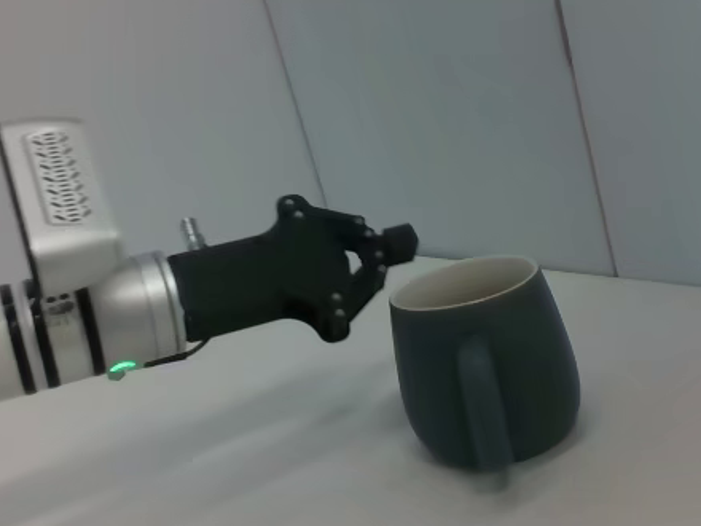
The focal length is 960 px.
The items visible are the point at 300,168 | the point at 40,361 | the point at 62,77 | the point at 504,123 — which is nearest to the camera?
the point at 40,361

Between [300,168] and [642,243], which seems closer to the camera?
[642,243]

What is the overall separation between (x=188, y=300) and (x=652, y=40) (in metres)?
0.330

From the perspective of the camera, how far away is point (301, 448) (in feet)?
1.834

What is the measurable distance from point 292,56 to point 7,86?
0.883 feet

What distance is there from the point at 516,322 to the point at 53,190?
222mm

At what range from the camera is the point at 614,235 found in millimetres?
686

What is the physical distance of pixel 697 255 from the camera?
63.1 centimetres

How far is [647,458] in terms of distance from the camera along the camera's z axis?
45.0 centimetres

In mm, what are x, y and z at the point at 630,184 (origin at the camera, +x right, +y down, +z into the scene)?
(190, -54, 654)

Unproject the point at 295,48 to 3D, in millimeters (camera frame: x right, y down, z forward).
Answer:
(-54, -211, 945)

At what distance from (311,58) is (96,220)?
0.529 m

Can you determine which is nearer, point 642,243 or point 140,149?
point 642,243

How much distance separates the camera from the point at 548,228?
740mm

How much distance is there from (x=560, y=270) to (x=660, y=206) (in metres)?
0.124

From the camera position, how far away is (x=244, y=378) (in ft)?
2.295

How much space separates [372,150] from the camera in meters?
0.901

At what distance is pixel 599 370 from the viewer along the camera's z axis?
1.821 ft

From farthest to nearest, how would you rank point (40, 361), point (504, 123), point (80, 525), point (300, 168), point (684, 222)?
1. point (300, 168)
2. point (504, 123)
3. point (684, 222)
4. point (80, 525)
5. point (40, 361)

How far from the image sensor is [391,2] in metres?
0.792

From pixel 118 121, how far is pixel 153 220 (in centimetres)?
9.9

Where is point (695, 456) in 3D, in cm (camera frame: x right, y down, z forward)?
(15.6, 8.7, 44.1)

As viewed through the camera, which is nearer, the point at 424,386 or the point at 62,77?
the point at 424,386
